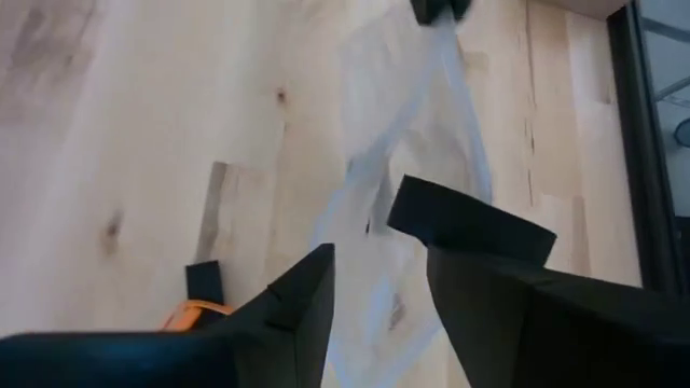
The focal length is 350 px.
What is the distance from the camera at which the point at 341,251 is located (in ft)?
0.79

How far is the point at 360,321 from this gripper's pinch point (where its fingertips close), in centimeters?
14.1

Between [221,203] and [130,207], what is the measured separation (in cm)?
5.4

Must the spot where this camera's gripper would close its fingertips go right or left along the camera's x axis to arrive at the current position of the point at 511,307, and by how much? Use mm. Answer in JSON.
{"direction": "right", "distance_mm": 20}

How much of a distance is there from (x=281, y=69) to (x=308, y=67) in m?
0.02

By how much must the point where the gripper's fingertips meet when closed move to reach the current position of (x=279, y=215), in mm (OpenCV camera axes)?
(-57, -6, 129)

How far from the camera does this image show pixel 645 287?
295 mm

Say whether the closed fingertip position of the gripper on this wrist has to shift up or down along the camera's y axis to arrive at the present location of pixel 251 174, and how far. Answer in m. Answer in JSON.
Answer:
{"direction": "up", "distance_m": 0.034}

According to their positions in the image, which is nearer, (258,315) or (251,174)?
(258,315)

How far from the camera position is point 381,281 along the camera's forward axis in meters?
0.24

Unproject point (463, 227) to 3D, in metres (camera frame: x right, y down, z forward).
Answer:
(0.032, 0.009, 0.095)

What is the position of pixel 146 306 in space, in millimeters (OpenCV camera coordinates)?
(-120, 66, 207)

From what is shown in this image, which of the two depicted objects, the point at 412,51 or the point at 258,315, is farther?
the point at 412,51

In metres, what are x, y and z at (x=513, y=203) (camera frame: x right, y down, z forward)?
(0.136, 0.005, 0.285)

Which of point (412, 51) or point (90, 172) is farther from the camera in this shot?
point (412, 51)

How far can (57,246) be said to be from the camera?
0.669 feet

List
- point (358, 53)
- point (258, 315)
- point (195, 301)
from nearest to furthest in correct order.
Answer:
point (258, 315) → point (195, 301) → point (358, 53)

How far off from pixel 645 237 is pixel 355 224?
259mm

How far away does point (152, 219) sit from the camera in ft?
0.72

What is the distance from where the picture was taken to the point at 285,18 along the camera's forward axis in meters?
0.28

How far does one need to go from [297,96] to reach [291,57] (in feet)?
0.11

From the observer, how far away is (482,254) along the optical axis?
0.09m

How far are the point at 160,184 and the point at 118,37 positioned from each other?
112 mm

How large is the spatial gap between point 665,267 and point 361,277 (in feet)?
0.85

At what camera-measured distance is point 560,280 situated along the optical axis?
0.202 feet

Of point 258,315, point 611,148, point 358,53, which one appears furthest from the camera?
point 611,148

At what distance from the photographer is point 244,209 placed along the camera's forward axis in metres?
0.23
